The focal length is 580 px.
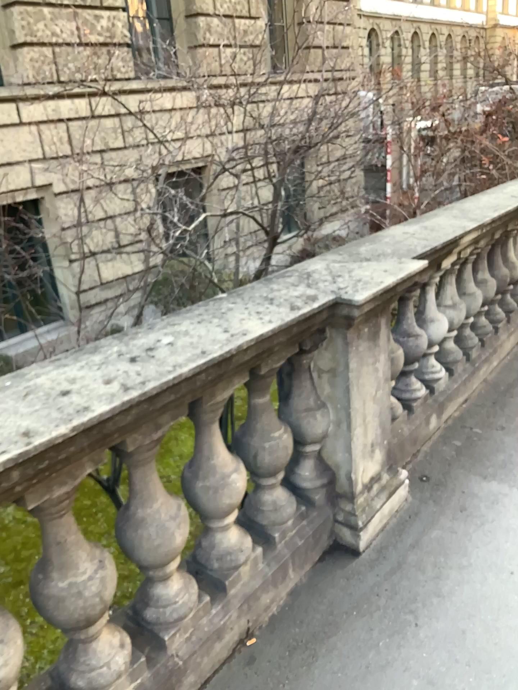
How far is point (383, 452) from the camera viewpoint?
236 centimetres

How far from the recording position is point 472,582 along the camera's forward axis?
2.04 meters

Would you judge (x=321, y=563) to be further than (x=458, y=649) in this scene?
Yes

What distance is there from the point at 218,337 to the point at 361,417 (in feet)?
2.92

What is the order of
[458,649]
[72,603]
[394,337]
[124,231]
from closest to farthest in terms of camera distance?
[72,603], [458,649], [124,231], [394,337]

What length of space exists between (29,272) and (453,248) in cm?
174

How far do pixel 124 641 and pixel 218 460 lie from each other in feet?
1.74

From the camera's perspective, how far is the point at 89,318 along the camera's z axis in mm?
2342

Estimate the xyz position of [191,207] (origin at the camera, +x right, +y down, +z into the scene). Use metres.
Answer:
(-0.25, -0.50, 2.21)

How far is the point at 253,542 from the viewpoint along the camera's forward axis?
1.97 meters

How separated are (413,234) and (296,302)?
3.56 ft

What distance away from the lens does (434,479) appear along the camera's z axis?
8.59ft

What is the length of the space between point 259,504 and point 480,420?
5.38ft

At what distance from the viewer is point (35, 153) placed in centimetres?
239

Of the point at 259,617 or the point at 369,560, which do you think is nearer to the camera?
the point at 259,617

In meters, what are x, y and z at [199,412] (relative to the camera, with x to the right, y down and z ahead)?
(-0.16, 0.21, 1.63)

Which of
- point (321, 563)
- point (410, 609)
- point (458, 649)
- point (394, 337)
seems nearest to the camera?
point (458, 649)

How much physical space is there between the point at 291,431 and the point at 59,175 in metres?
1.36

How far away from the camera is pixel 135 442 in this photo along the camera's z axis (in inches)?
55.1

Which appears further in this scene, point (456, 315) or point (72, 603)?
point (456, 315)

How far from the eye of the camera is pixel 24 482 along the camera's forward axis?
109 cm

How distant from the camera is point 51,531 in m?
1.33

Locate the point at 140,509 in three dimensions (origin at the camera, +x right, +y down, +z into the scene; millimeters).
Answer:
(-309, 452, 1522)
